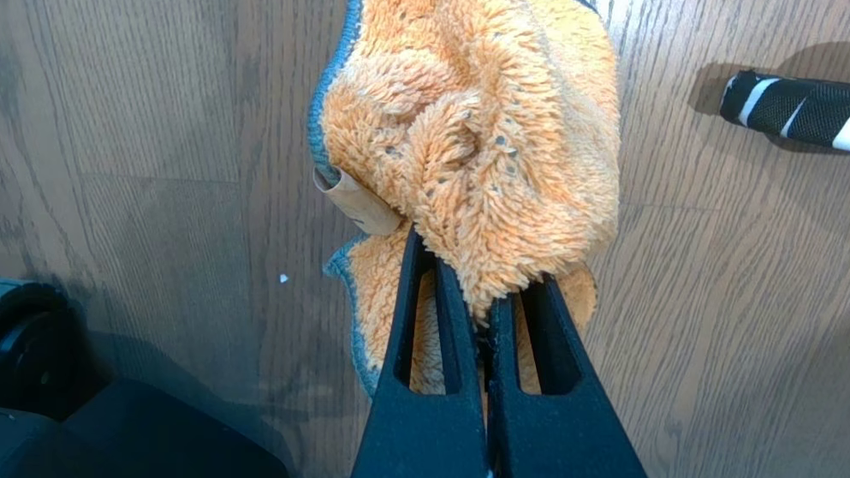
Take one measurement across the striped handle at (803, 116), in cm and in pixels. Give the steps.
Actual size ~ 3.5 cm
Edge pixels: (800, 140), (808, 80)
Size in pixels = sqrt((808 - 800)**2 + (140 - 80)**2) = 61 px
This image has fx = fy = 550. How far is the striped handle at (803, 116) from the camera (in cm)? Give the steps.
Depth = focal length * actual size / size in pixels = 550 * 3.5 / 61 = 31.6 cm
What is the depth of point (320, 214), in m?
0.437
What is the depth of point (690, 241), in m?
0.439
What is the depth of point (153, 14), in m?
0.381
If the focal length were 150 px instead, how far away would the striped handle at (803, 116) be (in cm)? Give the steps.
Depth = focal length * actual size / size in pixels = 150 * 3.5 / 61 = 8.6 cm
